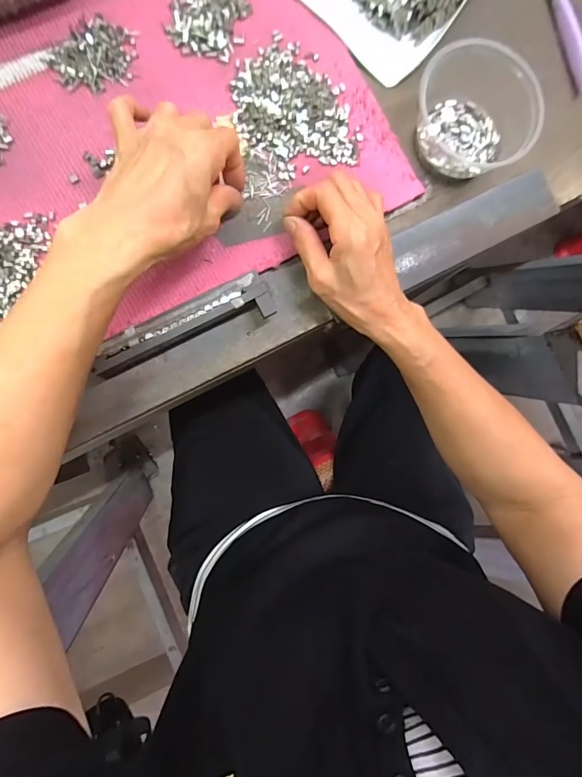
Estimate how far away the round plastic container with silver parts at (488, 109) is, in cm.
34.2
